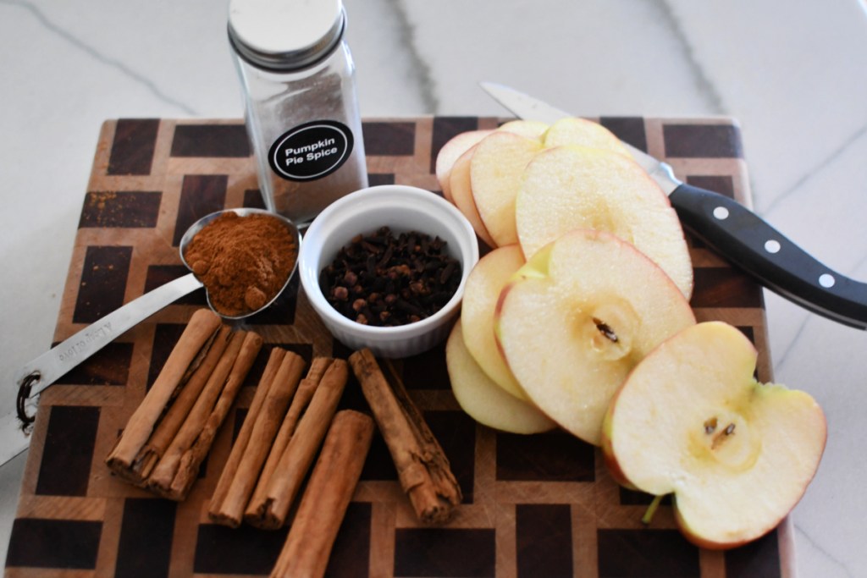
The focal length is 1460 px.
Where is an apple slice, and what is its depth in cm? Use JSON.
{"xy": [714, 436], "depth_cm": 50.0}
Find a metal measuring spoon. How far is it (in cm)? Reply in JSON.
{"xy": [122, 323], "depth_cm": 54.7}
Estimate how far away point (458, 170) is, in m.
0.555
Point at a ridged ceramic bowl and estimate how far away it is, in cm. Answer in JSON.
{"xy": [399, 221], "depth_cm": 55.2}
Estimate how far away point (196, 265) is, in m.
0.551
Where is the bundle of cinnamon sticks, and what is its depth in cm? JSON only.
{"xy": [184, 406], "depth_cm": 53.3}
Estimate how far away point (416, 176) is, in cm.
58.8
